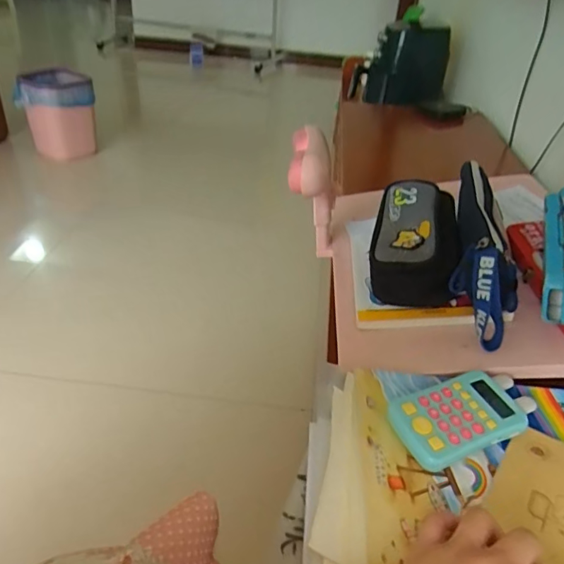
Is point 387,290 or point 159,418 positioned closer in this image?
point 387,290

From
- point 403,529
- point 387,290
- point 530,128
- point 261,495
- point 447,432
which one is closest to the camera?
point 403,529

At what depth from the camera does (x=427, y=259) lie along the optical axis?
548 millimetres

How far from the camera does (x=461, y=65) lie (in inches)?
76.65

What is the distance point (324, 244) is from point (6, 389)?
2.502ft

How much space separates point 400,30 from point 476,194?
1476 millimetres

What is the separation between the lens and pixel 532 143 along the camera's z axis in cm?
116.3

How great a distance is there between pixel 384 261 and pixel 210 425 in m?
0.632

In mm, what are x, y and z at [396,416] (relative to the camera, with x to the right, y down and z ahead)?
(99, 117, 427)

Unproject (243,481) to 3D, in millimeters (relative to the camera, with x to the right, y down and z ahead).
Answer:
(-78, 402, 986)

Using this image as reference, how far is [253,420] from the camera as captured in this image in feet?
3.365

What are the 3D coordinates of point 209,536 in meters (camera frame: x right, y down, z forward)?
(-0.052, 0.181, 0.350)

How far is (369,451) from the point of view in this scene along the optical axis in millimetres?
412

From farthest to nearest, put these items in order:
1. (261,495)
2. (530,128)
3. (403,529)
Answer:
1. (530,128)
2. (261,495)
3. (403,529)

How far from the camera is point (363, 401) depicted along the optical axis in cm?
45.9

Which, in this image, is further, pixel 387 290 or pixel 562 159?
pixel 562 159

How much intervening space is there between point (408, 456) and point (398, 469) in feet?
0.056

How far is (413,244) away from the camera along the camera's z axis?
57.5 centimetres

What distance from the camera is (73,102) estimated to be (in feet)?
5.591

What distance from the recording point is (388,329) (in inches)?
21.84

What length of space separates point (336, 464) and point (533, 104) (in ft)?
3.704

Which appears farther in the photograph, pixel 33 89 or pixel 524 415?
pixel 33 89

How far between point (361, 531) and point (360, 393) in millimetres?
135
